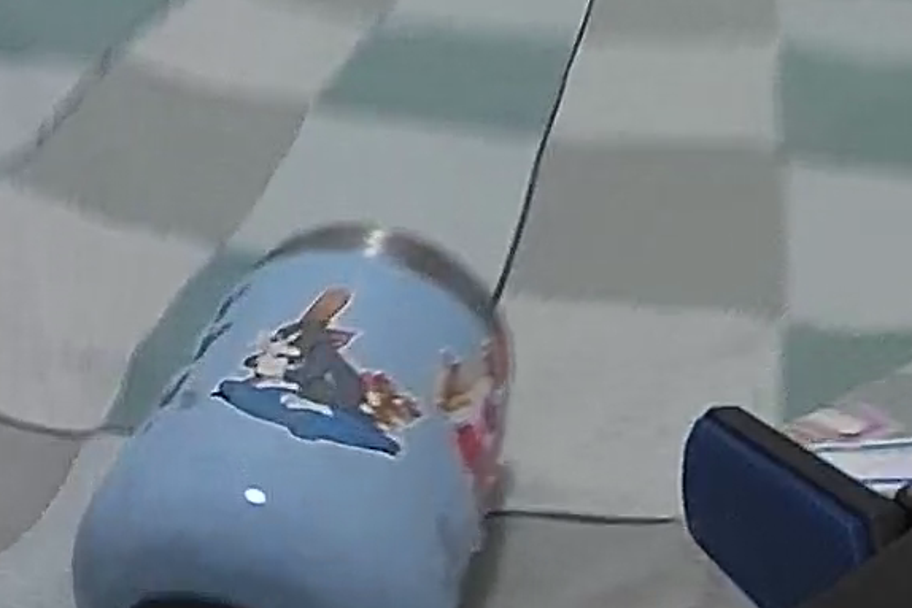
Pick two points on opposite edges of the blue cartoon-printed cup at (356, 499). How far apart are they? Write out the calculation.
Real span ≈ 7.6 cm
Edge pixels: (139, 431), (480, 538)
Span in the image = √((480 − 139)² + (538 − 431)²) = 357 px
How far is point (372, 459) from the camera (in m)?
0.229
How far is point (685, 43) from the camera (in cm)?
54.8
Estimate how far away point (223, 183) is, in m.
0.456
